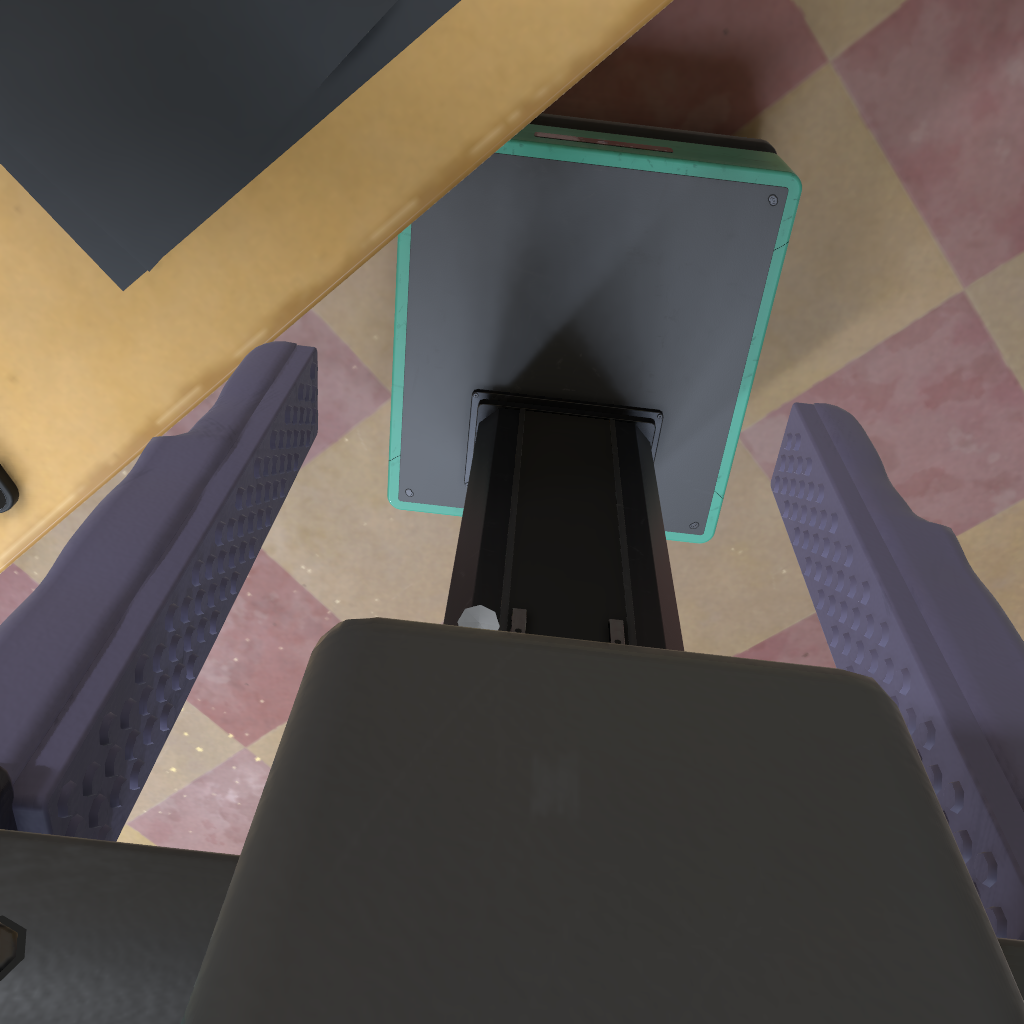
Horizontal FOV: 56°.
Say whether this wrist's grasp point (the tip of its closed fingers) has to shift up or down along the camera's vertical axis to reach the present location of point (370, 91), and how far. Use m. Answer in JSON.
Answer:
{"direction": "up", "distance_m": 0.175}

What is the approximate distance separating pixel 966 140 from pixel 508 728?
129.3 centimetres

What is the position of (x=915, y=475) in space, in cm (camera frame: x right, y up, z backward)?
(57.5, 5.2, -136.7)

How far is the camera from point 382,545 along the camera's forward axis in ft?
4.834

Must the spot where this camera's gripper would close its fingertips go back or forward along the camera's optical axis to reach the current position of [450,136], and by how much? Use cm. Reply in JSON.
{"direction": "forward", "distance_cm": 27.7}

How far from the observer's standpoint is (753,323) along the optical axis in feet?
3.314

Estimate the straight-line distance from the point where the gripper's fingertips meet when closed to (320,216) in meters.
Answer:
0.340

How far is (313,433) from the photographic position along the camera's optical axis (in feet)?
0.549

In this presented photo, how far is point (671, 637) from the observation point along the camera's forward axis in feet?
2.463

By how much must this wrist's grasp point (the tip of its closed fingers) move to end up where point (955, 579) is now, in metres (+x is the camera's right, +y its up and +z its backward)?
(0.049, -0.025, 0.048)

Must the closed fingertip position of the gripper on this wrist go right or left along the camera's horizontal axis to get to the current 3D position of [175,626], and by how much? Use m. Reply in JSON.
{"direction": "left", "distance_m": 0.043}

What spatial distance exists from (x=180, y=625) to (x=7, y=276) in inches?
18.20

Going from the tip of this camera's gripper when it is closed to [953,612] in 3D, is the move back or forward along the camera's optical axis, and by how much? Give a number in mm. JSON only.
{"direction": "back", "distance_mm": 55}

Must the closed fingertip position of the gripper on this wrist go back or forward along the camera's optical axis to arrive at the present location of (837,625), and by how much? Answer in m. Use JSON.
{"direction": "back", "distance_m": 0.037}

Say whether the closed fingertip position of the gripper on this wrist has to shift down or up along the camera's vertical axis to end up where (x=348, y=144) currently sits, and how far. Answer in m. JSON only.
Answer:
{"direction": "up", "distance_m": 0.155}

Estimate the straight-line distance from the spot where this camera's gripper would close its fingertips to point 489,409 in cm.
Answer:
89.4

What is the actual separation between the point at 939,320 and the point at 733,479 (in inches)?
13.38

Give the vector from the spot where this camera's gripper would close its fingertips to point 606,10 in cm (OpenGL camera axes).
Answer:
(3.4, 20.0, -24.7)

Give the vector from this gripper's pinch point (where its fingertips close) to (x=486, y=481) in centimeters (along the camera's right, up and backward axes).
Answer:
(-3.1, 1.3, -75.1)

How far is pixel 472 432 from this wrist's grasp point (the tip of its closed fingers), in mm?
921
